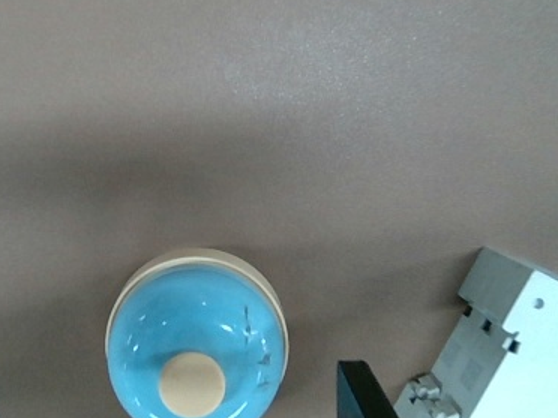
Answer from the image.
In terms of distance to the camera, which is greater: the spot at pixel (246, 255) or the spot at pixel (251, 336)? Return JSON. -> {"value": "spot at pixel (246, 255)"}
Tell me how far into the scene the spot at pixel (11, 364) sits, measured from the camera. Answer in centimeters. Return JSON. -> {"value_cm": 20.9}
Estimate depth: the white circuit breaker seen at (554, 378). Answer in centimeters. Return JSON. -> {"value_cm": 19.0}
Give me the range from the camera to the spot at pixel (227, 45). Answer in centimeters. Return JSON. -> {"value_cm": 19.9}
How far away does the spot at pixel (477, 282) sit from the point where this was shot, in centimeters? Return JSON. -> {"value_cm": 21.1}
